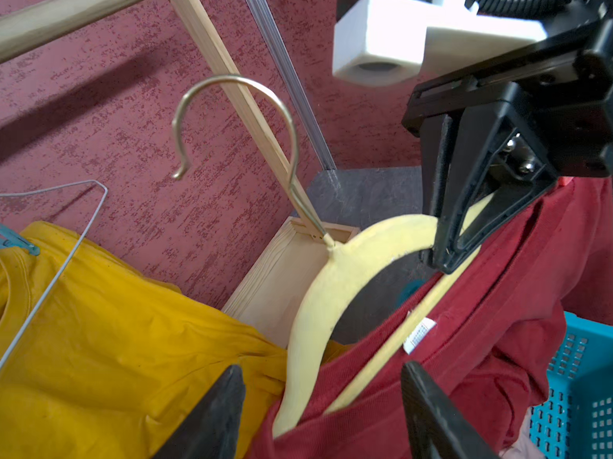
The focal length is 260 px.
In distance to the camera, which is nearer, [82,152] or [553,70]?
[553,70]

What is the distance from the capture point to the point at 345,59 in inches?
4.00

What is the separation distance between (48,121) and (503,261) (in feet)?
2.002

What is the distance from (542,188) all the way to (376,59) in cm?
11.9

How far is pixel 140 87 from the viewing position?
0.514 metres

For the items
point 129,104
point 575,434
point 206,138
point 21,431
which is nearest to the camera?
point 21,431

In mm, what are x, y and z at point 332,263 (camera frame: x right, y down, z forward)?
(12, 14, 120)

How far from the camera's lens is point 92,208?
0.480 metres

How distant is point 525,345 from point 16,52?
0.573 metres

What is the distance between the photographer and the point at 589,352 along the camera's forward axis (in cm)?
29.0

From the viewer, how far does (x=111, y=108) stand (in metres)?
0.485

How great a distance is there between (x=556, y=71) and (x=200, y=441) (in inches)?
6.78

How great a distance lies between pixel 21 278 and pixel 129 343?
0.508ft

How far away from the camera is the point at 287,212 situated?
85.0 cm

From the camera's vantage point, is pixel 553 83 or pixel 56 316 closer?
pixel 553 83

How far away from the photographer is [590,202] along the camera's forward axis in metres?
0.183

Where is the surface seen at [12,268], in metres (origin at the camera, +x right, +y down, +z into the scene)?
(-0.345, 0.043, 0.336)

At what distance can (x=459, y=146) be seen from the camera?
5.13 inches

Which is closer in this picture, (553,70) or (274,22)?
(553,70)

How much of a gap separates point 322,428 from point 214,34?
1.570 ft

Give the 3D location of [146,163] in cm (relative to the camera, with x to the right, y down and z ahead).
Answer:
(-30.9, -12.2, 53.5)

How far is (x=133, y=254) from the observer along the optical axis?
0.536m

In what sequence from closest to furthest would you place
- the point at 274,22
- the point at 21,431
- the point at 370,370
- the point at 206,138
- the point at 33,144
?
the point at 370,370 < the point at 21,431 < the point at 33,144 < the point at 206,138 < the point at 274,22
